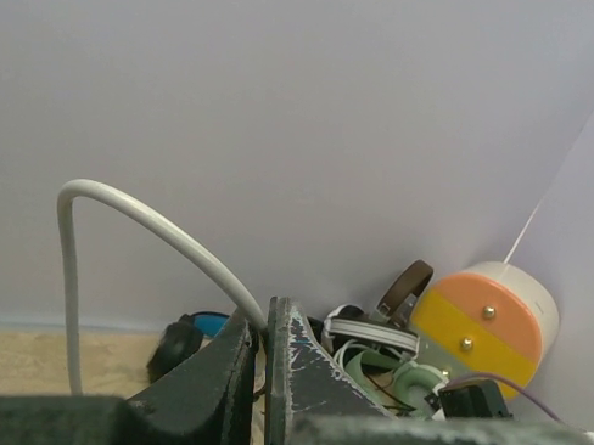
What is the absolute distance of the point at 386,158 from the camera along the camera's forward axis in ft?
2.89

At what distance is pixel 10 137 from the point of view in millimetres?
676

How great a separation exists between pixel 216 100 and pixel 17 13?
0.848 ft

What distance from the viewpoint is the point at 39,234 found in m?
0.75

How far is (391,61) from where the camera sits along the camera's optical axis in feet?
2.60

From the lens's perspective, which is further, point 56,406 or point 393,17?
point 393,17

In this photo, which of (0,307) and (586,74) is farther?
(586,74)

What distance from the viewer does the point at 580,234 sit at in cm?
97.8

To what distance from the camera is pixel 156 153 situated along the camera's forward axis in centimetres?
74.9

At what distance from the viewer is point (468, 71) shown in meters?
0.84

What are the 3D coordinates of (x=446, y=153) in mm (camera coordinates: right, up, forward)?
(263, 121, 920)

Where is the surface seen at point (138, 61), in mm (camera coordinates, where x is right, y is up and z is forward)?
(-205, 209, 677)

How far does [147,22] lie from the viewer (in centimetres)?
65.6

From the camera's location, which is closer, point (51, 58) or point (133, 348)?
point (51, 58)

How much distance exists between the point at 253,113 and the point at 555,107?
569mm

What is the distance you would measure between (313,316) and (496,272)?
0.35 m

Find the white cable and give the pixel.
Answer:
[149,218]

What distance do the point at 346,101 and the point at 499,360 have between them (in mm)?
515
